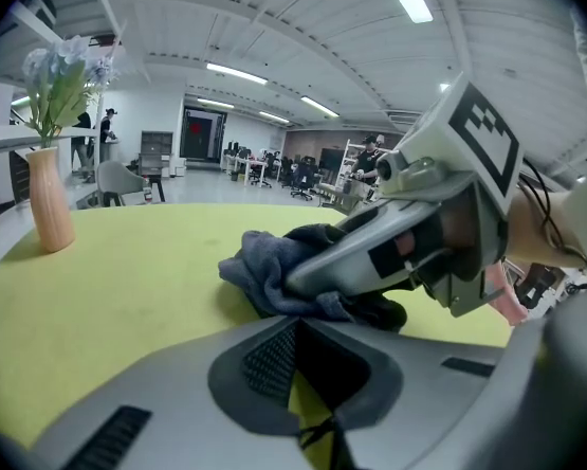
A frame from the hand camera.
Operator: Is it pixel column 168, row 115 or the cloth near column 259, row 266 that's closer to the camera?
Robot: the cloth near column 259, row 266
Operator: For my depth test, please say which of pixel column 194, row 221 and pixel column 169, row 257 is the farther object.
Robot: pixel column 194, row 221
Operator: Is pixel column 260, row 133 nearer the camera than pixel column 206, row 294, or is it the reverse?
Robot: pixel column 206, row 294
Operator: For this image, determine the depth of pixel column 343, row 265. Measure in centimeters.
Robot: ~10.6 centimeters
